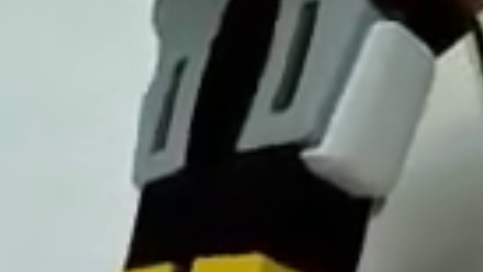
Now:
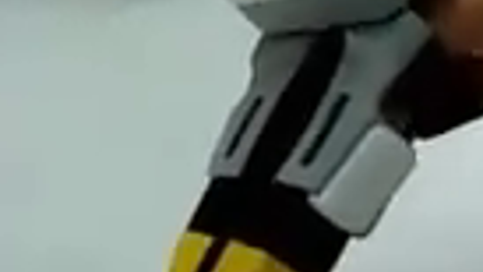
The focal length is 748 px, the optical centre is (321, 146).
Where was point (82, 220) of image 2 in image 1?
out of view
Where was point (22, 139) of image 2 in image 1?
out of view
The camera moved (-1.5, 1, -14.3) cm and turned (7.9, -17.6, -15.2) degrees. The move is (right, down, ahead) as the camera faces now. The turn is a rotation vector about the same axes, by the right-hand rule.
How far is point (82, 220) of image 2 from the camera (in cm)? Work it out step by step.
Same point in image 1: out of view, so can't triangulate
Depth ≈ 39.9 cm
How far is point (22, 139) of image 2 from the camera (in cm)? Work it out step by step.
Same point in image 1: out of view, so can't triangulate
Depth ≈ 49.7 cm
